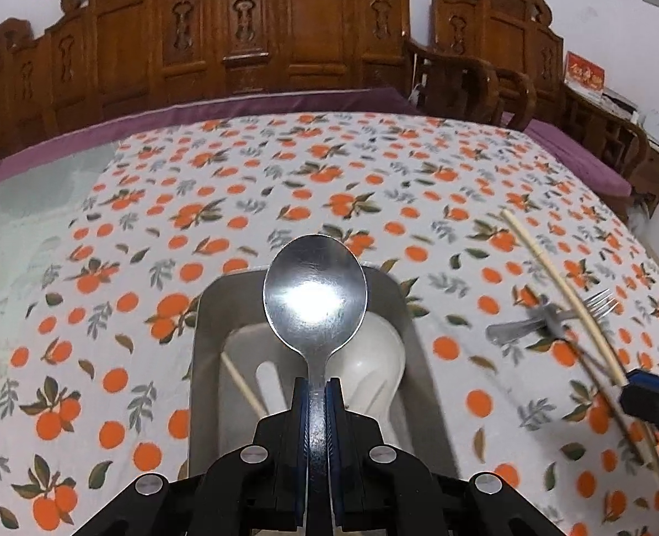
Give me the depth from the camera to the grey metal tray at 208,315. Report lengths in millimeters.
About 195 mm
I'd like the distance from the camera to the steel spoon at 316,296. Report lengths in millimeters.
About 137 mm
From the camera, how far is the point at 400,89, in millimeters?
About 1138 mm
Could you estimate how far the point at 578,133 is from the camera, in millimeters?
About 1127 mm
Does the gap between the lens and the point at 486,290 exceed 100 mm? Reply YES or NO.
YES
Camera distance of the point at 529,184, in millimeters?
About 458 mm
